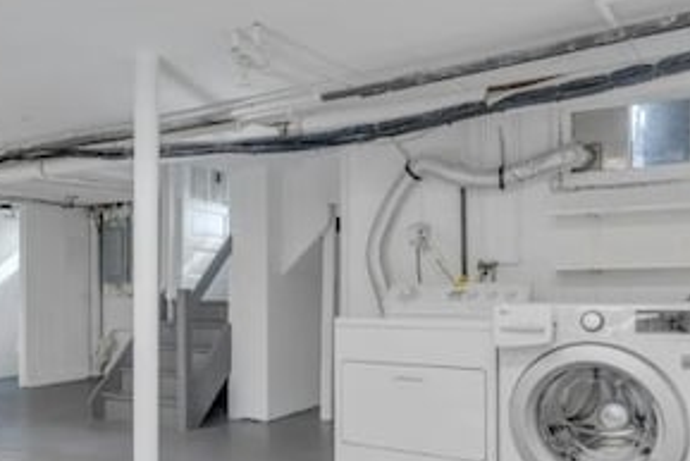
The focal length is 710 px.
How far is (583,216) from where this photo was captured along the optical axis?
410 centimetres

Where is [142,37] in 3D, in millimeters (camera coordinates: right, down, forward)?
(-927, -865, 3194)

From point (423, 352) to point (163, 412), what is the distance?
3.44 m

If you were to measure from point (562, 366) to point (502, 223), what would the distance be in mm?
1274

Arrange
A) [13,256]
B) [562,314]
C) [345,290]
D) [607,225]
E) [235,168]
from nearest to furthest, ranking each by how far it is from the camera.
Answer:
[562,314]
[607,225]
[345,290]
[235,168]
[13,256]

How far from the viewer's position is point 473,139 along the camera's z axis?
4.50 m

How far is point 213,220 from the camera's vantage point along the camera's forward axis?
806cm

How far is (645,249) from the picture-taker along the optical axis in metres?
3.93

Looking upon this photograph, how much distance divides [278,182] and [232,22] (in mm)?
3548

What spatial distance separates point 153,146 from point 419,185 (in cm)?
192

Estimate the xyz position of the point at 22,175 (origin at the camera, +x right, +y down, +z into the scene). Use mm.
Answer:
(-2699, -457, 5695)

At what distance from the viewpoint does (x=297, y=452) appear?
16.7ft

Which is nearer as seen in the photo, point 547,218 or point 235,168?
point 547,218

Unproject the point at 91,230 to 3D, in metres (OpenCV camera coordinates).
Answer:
(-3.38, 0.00, 9.14)

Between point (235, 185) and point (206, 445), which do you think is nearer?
point (206, 445)

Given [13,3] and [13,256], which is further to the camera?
[13,256]

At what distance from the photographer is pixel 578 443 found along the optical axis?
341cm

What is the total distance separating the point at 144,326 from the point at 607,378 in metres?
2.16

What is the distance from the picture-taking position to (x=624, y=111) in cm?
410

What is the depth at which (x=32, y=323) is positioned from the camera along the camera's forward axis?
26.7 feet

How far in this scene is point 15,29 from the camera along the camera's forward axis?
10.00 ft

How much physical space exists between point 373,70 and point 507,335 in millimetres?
1507

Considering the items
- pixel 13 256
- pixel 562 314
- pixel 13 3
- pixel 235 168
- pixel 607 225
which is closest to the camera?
pixel 13 3
